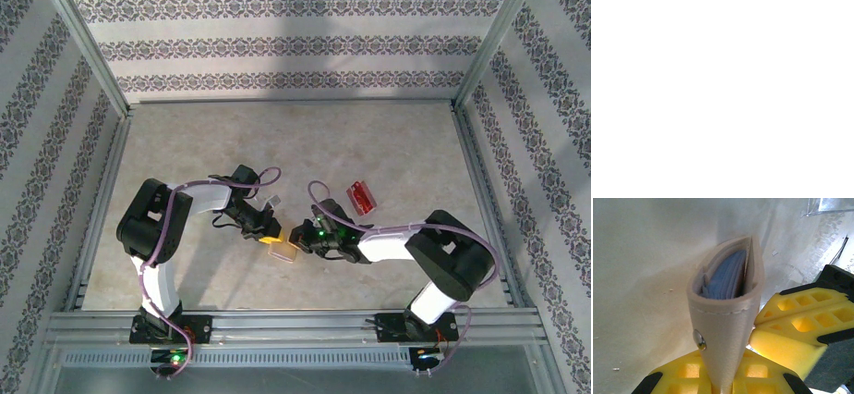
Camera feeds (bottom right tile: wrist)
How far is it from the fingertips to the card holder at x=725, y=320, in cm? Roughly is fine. About 6 centimeters
